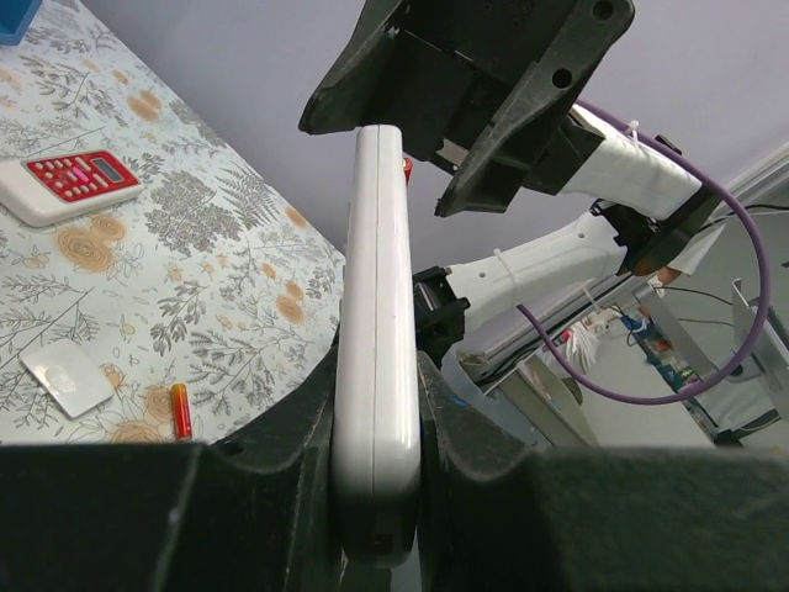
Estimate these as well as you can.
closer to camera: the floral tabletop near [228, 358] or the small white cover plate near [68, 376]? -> The small white cover plate
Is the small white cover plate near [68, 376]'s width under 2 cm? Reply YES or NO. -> NO
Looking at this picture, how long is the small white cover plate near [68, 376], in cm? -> 4.9 cm
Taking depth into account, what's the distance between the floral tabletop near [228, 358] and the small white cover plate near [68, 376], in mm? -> 140 mm
